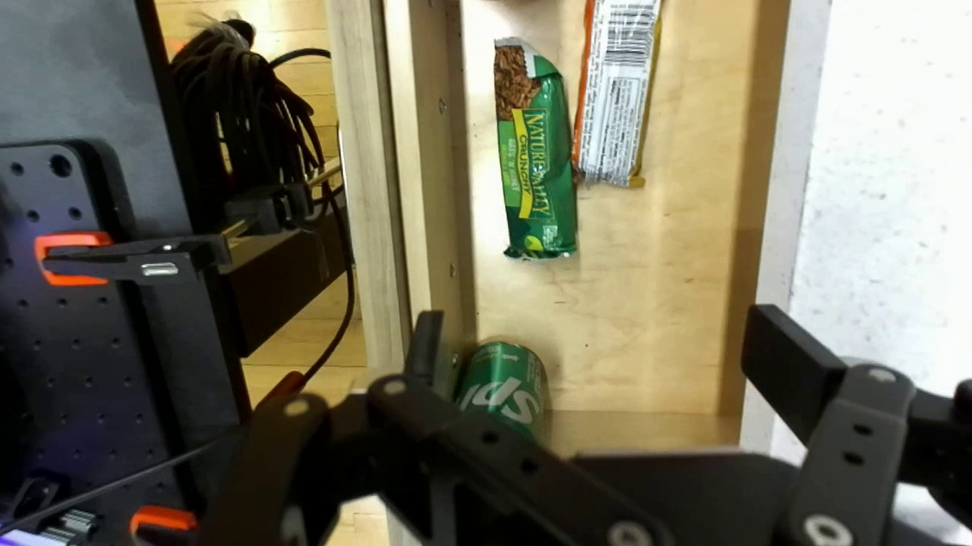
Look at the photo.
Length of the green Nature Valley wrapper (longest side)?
0.122 meters
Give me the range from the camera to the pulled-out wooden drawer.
0.379 meters
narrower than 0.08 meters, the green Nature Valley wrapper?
Yes
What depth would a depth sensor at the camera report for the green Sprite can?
0.338 meters
